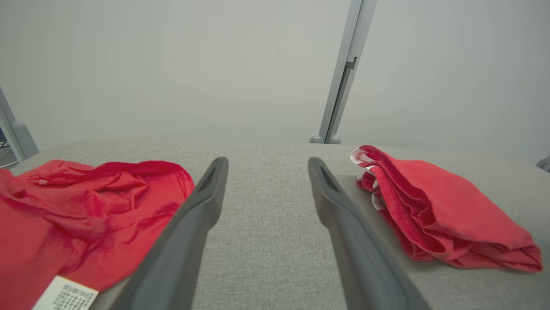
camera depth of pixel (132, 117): 644 millimeters
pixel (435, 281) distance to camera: 193 millimeters
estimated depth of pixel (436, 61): 624 millimeters
